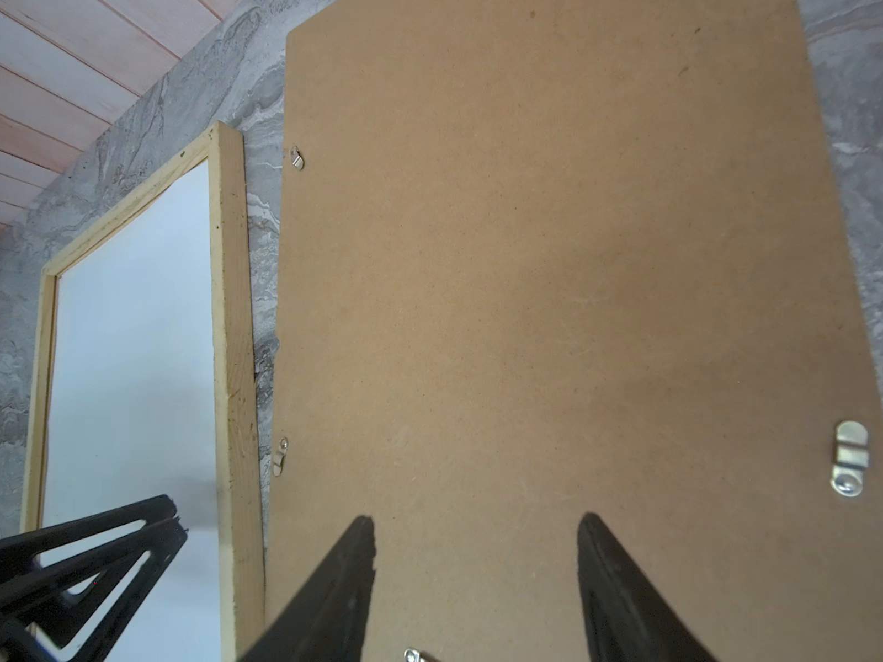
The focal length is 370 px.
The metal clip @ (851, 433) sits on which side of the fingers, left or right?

right

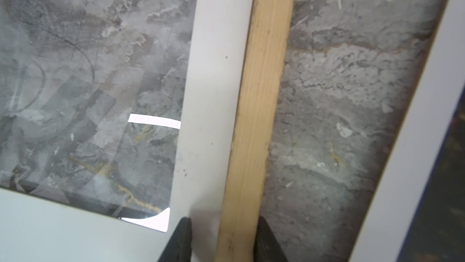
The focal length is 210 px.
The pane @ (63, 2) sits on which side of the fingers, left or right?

left

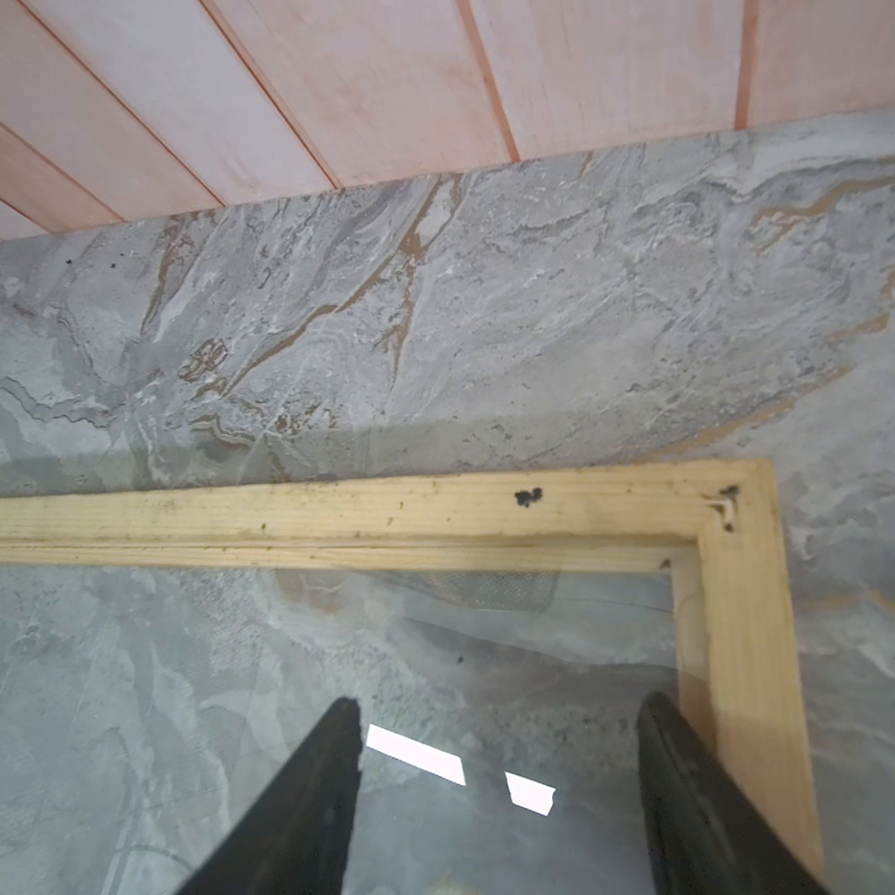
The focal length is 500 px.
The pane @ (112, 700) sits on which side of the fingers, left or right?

left

